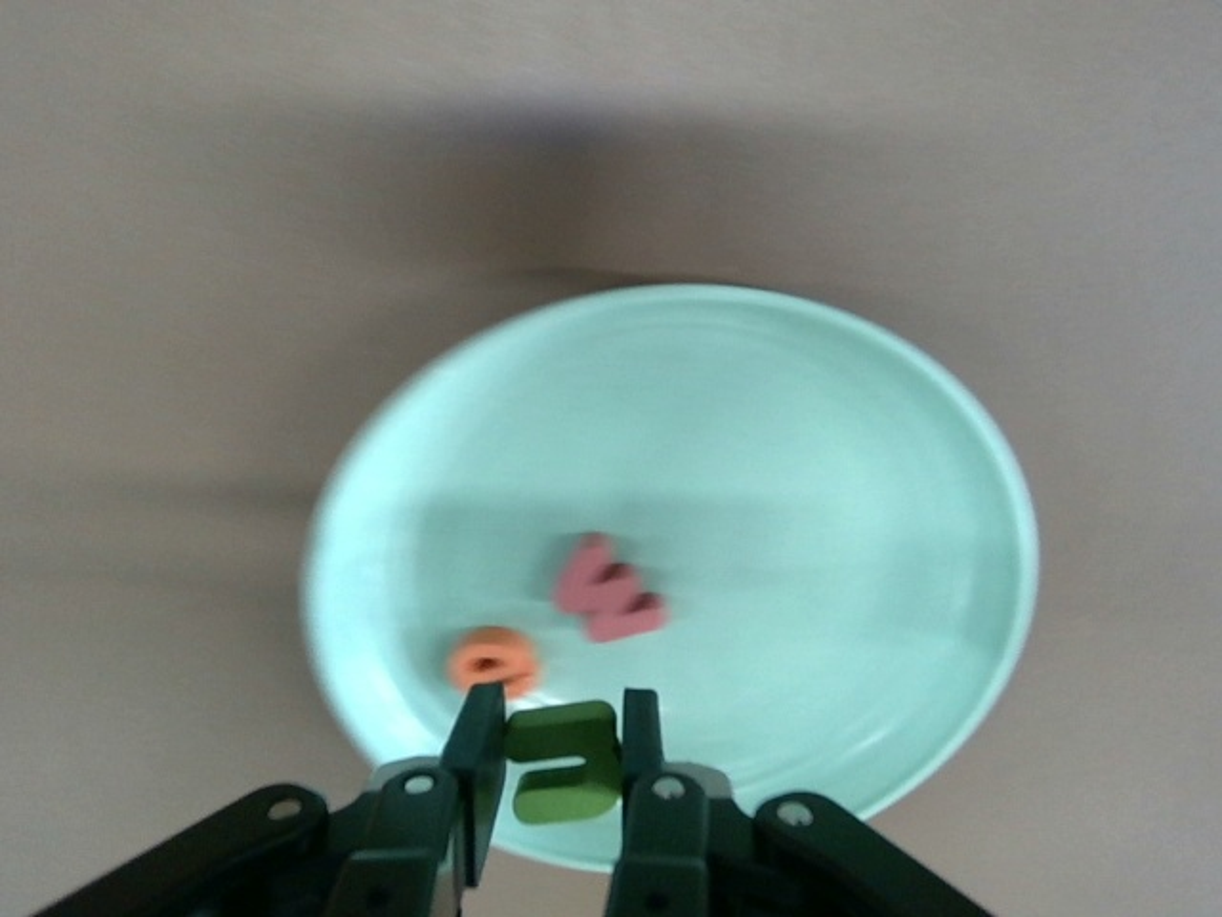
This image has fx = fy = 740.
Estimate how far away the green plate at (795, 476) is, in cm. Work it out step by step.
True size ≈ 18.7 cm
Opposite edges: (325, 494), (1035, 587)
Size in pixels = √((1035 − 325)² + (587 − 494)²) = 716 px
Distance = focal length × true size / size in pixels = 740 × 18.7 / 716 = 19.3 cm
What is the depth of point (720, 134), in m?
0.173
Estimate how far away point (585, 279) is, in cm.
18.7
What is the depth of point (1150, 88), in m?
0.170
